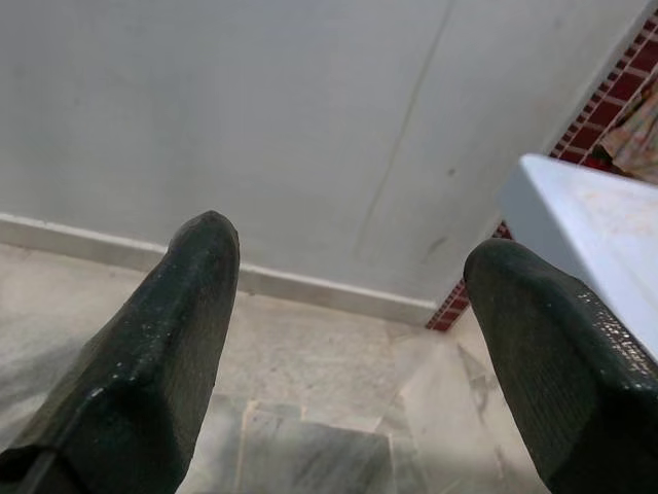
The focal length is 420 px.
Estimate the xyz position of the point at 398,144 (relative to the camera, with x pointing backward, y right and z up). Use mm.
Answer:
(-843, 142, 198)

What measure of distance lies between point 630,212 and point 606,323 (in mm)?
343

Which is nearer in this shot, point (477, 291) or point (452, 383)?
point (477, 291)

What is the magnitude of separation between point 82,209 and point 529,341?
104.8 cm

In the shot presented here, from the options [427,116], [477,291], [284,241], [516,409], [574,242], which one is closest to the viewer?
[516,409]

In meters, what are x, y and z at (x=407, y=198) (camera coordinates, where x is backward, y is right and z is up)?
(-0.914, 0.174, 0.096)

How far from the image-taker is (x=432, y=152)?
2.800 feet

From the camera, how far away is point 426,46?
73.1 cm

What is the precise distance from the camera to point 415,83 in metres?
0.772

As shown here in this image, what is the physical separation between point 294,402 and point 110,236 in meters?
0.583

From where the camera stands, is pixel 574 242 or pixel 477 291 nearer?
pixel 477 291

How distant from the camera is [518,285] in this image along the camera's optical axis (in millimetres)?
78

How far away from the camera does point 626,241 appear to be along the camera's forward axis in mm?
305

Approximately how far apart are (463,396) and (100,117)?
1044 millimetres

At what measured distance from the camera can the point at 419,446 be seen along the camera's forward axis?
914 millimetres

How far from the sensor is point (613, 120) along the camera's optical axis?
2.590 ft

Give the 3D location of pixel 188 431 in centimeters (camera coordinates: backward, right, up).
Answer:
(-6.8, -2.3, -3.2)

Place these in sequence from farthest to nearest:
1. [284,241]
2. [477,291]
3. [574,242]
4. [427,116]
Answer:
[284,241] → [427,116] → [574,242] → [477,291]

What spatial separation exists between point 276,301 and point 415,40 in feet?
2.273

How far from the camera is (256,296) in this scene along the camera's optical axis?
108.1cm

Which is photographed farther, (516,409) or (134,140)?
(134,140)

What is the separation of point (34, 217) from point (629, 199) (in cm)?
111.3

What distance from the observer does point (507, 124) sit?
819mm
